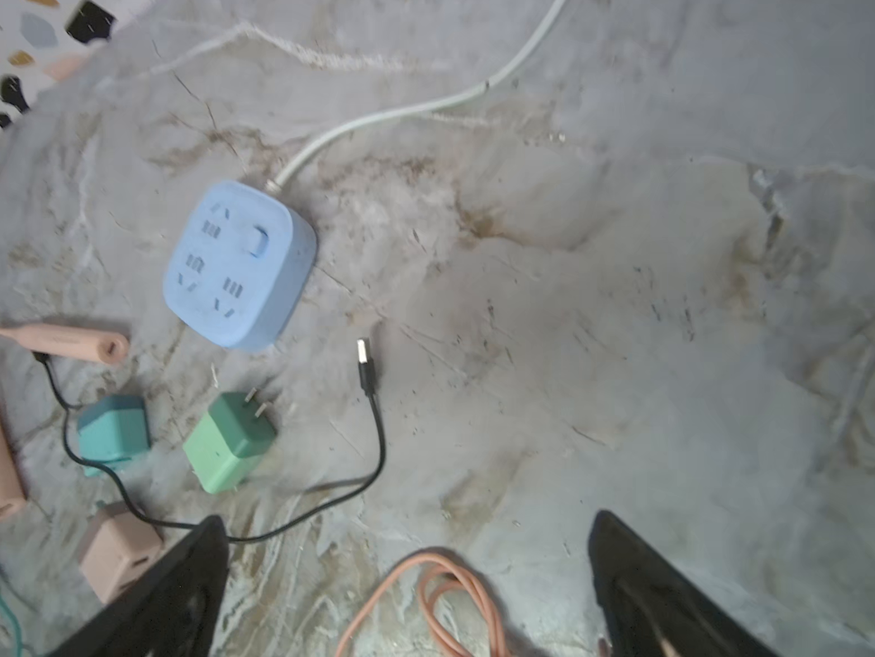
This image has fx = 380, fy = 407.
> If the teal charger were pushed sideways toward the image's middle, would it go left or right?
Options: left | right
right
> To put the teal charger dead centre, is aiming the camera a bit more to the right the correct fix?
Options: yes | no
no
